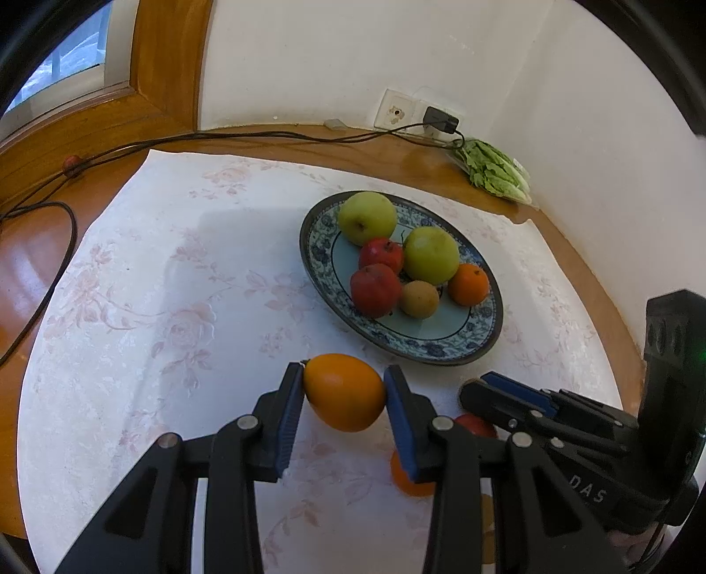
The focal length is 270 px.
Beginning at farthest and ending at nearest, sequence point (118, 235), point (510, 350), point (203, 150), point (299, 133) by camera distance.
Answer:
point (299, 133) → point (203, 150) → point (510, 350) → point (118, 235)

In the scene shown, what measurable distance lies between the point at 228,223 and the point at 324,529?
21.3 centimetres

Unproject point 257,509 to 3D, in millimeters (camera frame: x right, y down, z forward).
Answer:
(-40, 96, 96)

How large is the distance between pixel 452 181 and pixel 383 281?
1.198 feet

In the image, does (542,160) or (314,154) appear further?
(542,160)

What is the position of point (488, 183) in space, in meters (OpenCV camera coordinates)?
(0.280, -0.232, 0.441)

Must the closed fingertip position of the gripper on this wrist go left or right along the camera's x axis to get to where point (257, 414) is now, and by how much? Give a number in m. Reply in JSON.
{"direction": "left", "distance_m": 0.029}

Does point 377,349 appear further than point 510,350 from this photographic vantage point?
No

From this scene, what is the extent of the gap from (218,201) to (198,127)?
214 millimetres

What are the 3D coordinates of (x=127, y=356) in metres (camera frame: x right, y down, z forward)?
(-0.121, 0.030, 0.115)

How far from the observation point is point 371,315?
16.2 centimetres

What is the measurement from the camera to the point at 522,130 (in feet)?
1.71

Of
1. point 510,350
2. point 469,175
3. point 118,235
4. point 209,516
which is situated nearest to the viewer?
point 209,516

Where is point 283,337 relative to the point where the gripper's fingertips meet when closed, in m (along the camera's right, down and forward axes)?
(-0.035, -0.015, 0.023)

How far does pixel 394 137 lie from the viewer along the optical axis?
0.47m

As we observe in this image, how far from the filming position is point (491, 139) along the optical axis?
61.1 cm

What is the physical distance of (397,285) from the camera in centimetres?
16.2

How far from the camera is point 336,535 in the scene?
0.319 ft

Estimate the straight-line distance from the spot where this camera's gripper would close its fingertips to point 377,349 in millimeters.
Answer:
43

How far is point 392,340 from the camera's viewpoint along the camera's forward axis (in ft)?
0.54

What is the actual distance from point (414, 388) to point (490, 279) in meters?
0.13

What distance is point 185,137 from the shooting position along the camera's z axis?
27.4cm

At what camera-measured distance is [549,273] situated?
0.32 metres

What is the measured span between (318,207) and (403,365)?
13.4cm

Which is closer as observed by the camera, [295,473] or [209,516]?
[209,516]

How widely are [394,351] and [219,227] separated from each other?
156 millimetres

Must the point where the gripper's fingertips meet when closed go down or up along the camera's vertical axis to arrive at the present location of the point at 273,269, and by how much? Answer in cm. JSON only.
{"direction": "up", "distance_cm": 5.8}
